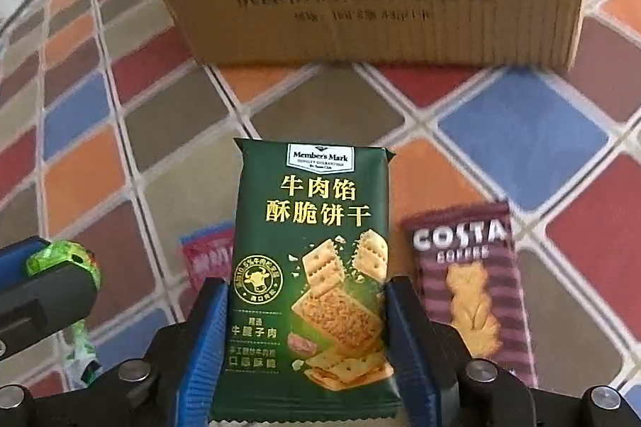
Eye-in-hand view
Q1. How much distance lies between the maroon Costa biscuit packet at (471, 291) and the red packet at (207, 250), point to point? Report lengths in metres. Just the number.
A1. 0.109

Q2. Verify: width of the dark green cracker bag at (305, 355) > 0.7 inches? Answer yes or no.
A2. Yes

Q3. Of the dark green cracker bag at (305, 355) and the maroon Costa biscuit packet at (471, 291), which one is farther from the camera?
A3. maroon Costa biscuit packet

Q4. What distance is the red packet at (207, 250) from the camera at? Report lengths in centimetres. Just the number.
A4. 18.4

